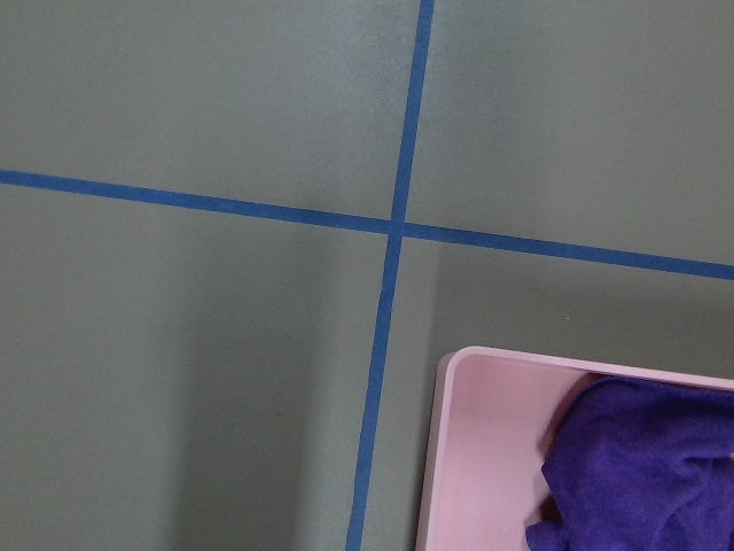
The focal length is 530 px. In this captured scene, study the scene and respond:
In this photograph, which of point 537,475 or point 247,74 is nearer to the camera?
point 537,475

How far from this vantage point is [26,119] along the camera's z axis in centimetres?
38.4

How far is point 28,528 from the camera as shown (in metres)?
0.361

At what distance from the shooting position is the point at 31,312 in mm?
373

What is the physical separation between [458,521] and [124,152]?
13.70 inches

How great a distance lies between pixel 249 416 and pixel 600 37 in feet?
1.212

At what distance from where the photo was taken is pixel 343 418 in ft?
1.200

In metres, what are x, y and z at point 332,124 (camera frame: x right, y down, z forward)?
(-0.026, -0.107, 0.382)

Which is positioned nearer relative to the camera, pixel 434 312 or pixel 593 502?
pixel 593 502

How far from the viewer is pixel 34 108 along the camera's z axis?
38.5cm

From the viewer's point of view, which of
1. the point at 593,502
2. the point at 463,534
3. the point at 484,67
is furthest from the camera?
the point at 484,67

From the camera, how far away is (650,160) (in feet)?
1.240

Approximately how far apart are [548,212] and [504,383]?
124mm

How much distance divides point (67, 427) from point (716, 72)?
0.525 meters

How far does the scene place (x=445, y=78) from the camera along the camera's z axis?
0.384 metres

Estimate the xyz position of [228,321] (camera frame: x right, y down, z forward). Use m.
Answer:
(-0.098, 0.034, 0.371)

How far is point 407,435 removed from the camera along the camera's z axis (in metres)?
0.364

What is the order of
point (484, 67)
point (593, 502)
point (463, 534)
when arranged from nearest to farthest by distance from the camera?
point (593, 502), point (463, 534), point (484, 67)

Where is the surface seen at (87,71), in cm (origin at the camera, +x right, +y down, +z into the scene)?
(-20.5, -14.8, 38.7)

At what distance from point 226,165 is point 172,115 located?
2.15 inches

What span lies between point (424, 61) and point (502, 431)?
10.51 inches

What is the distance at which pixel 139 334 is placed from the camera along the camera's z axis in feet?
1.217

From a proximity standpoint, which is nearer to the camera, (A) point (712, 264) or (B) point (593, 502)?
(B) point (593, 502)
